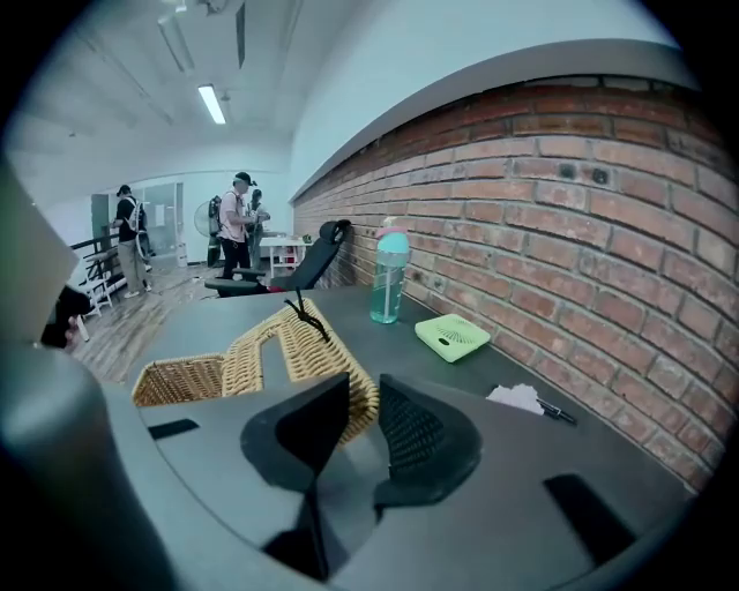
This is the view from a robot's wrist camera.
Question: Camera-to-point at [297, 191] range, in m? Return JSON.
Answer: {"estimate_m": 2.330}

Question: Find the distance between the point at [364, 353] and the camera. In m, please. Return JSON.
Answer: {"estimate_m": 0.354}

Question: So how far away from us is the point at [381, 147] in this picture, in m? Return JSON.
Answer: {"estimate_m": 0.721}

